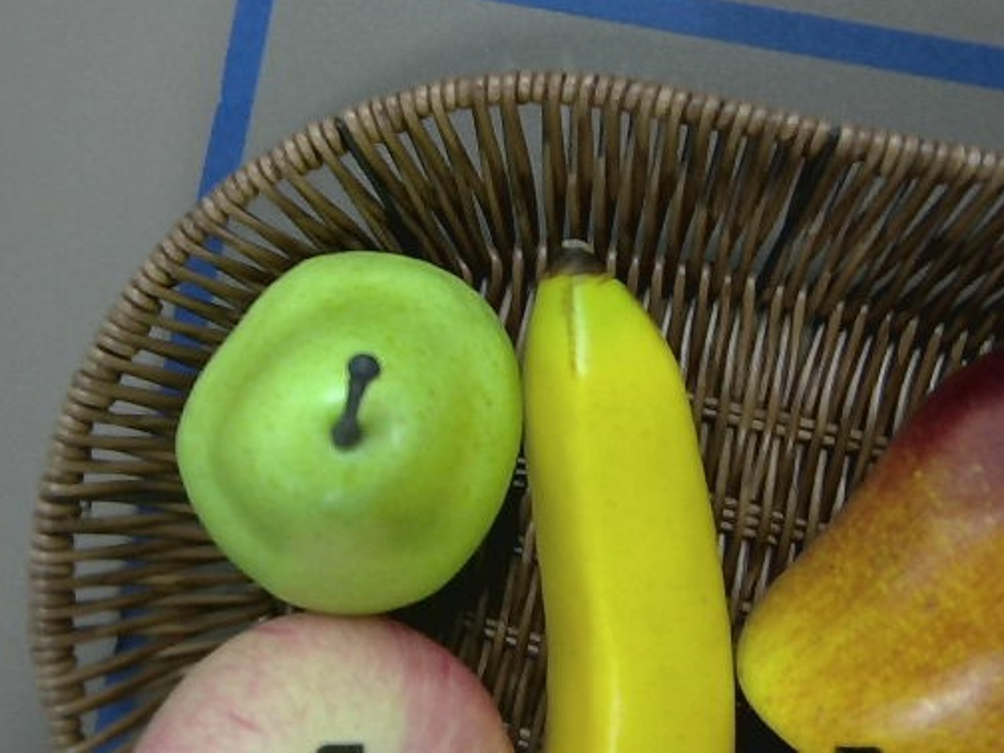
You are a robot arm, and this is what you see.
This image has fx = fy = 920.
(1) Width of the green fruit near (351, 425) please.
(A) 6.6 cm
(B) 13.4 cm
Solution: (A) 6.6 cm
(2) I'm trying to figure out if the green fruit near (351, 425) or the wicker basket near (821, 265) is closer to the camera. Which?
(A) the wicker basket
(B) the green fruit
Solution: (B) the green fruit
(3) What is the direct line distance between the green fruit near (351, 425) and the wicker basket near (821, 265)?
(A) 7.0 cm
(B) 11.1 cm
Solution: (B) 11.1 cm
